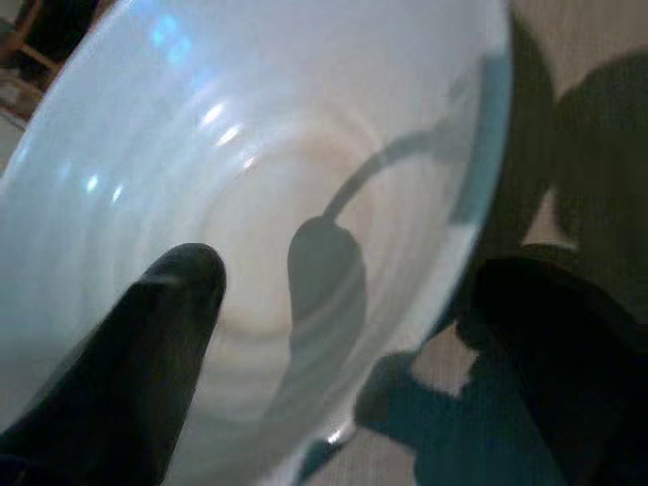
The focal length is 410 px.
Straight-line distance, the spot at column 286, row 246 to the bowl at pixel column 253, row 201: 1.0 inches.
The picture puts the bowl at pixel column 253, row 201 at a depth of 6.0 inches.
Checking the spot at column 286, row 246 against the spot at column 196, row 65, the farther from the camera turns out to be the spot at column 196, row 65.
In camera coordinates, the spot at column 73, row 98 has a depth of 6.2 inches.
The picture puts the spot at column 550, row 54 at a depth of 4.5 inches.
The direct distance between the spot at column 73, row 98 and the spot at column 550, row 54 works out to 6.4 inches.
